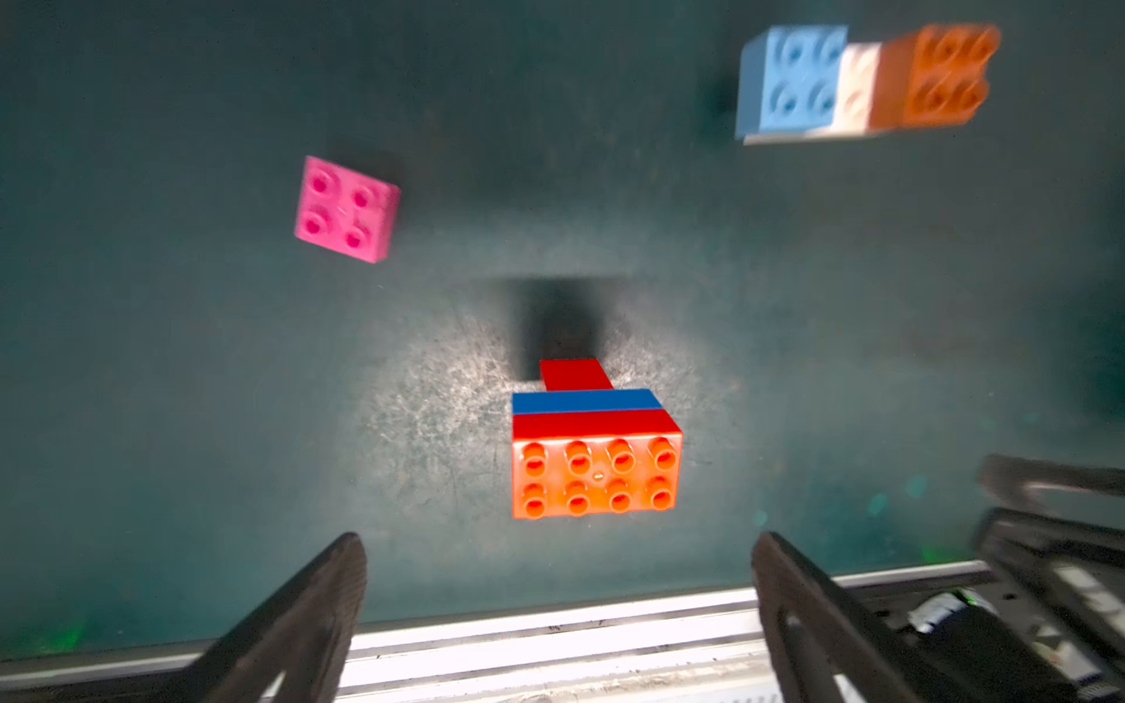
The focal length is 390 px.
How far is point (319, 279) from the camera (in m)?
0.188
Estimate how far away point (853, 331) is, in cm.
22.9
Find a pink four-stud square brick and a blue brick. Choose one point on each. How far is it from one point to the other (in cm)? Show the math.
Pink four-stud square brick: pixel (349, 206), depth ≈ 16.6 cm
Blue brick: pixel (791, 62), depth ≈ 15.7 cm
Gap across the image ≈ 18.8 cm
Depth gap = 16.6 − 15.7 = 0.9 cm
Distance = √(gap across the image² + depth gap²) = √(18.8² + 0.9²) = 18.8 cm
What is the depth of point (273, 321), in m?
0.191
